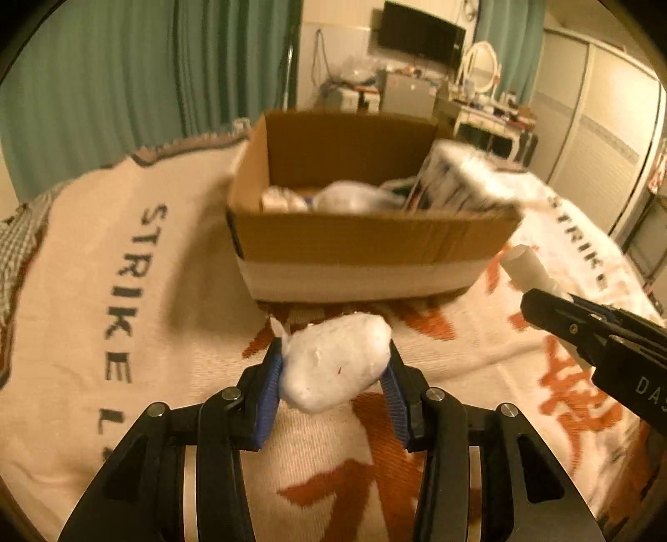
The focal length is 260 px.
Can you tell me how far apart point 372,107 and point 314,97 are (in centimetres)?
53.8

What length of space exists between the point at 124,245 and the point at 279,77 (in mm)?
1921

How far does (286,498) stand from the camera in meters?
0.127

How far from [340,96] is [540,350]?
65.22 inches

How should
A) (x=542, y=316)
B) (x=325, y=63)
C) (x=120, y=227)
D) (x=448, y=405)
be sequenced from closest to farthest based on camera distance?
1. (x=448, y=405)
2. (x=542, y=316)
3. (x=120, y=227)
4. (x=325, y=63)

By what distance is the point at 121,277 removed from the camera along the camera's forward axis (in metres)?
0.211

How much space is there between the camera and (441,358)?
0.196m

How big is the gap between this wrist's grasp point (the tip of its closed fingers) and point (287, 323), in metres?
0.090

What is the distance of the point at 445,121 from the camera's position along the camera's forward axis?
156.3 cm

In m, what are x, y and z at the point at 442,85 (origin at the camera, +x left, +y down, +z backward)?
(-0.908, -1.573, -1.484)

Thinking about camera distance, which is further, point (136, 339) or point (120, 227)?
point (120, 227)

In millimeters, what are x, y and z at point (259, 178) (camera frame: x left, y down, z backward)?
(68, -97, -226)

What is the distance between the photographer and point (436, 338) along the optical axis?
0.208 meters

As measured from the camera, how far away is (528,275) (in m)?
0.115

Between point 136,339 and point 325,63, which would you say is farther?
point 325,63

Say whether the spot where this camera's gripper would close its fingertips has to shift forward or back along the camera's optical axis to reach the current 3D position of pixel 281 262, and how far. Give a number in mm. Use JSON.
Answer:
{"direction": "forward", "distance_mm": 30}

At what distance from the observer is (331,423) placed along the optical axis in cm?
16.4

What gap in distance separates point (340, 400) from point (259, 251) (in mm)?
97

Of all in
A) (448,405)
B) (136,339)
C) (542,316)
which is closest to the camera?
(448,405)

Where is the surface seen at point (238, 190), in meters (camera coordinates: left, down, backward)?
(0.058, -0.057, -0.149)

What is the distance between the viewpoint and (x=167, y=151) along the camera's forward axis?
0.362 m

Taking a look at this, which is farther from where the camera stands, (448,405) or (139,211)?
(139,211)

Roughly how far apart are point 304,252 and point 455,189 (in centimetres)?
11.8

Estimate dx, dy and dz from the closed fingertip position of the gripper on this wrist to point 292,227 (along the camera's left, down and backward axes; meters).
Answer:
(0.021, -0.064, -0.009)

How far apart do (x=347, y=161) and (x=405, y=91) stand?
5.083ft

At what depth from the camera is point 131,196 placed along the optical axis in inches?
11.27

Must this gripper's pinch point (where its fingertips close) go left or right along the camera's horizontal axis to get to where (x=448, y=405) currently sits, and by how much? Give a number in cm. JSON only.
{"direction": "right", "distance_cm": 3.8}
